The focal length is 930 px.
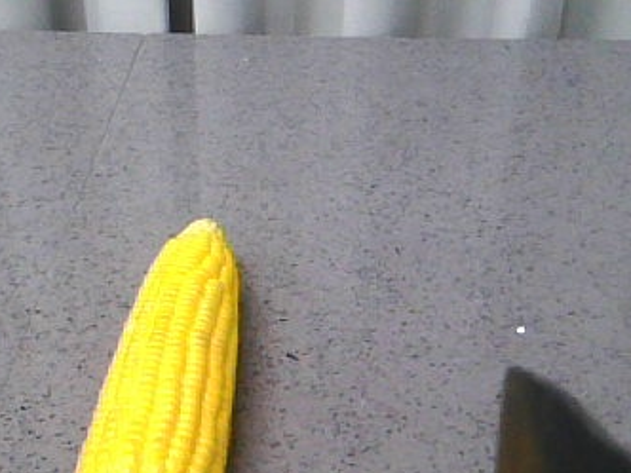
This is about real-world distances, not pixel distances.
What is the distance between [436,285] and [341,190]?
9.5cm

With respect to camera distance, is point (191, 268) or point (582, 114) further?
point (582, 114)

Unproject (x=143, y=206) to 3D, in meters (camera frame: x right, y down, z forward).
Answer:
(-0.095, -0.017, 0.511)

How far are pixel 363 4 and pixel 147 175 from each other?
9.99 inches

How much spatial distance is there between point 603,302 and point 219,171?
0.720 feet

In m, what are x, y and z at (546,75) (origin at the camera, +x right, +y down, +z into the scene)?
(0.157, -0.111, 0.660)

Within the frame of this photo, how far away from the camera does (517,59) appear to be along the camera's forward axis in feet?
2.228

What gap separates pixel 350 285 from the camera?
461mm

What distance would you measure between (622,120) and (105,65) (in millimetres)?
346

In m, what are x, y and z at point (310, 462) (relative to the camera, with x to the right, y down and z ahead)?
(-0.002, 0.088, 0.369)

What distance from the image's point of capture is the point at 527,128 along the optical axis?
1.952 ft

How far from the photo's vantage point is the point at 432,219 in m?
0.509

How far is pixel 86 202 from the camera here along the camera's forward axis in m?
0.511

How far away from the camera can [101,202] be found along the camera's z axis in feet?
1.678

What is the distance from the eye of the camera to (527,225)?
1.668 ft

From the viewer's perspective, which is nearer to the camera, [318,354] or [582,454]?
[582,454]

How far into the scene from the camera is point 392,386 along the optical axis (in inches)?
15.97

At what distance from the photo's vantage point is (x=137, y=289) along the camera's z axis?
1.481 feet

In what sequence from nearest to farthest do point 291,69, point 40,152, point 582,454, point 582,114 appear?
point 582,454 < point 40,152 < point 582,114 < point 291,69

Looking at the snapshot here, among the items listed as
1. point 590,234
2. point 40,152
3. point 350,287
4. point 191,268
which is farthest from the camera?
point 40,152

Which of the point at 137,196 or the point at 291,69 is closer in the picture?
the point at 137,196

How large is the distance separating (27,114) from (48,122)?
19 millimetres

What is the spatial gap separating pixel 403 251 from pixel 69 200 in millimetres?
186
